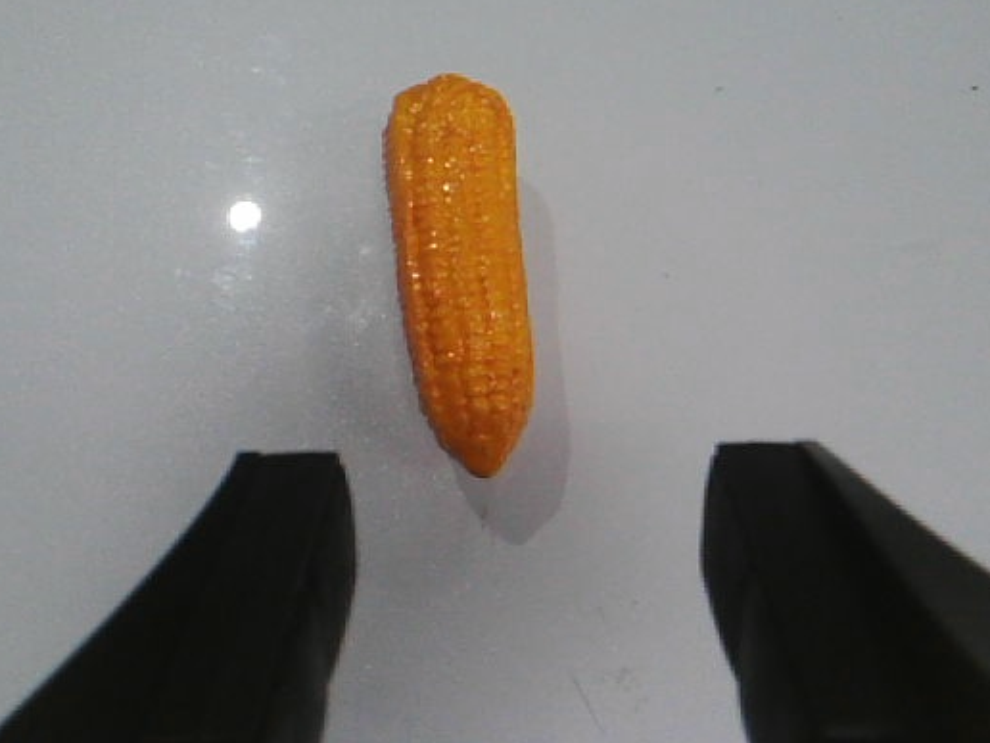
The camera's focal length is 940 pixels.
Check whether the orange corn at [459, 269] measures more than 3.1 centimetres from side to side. yes
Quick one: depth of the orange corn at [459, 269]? I'd estimate 0.292 metres.
